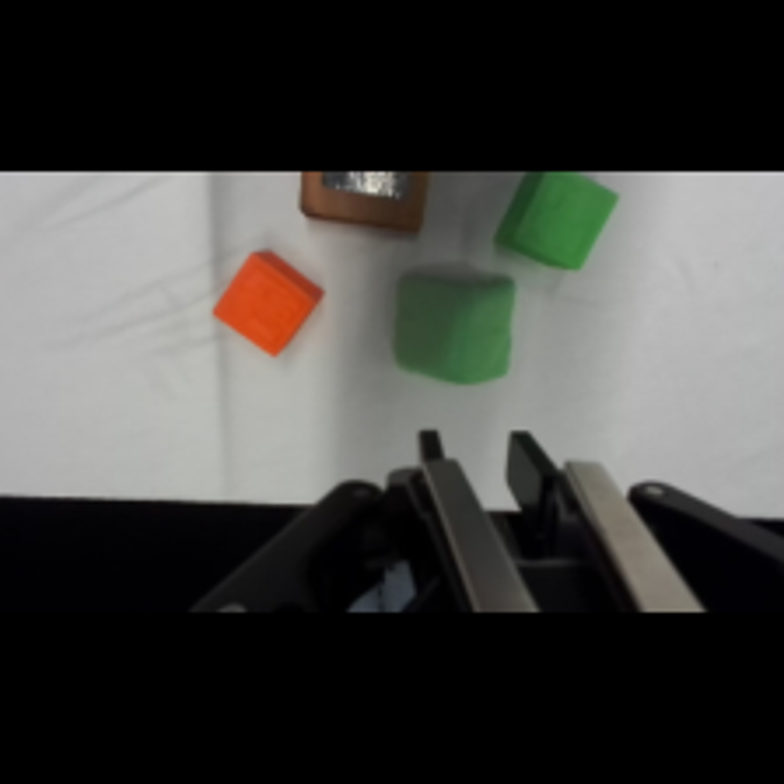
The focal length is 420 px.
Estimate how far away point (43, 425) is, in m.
0.38
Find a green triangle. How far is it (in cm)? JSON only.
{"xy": [456, 323], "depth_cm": 32.5}
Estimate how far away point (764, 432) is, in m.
0.41
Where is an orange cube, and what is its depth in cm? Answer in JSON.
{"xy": [267, 302], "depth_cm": 30.8}
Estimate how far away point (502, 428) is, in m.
0.40
